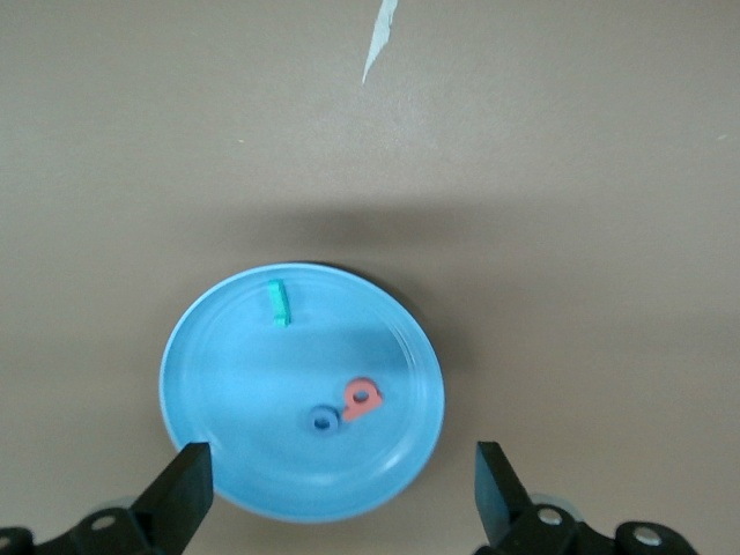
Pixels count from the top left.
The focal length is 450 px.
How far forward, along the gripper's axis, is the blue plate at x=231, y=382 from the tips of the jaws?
163 millimetres along the approach axis.

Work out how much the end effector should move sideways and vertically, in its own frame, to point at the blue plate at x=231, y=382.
The gripper should go 94 millimetres left and 26 millimetres down.

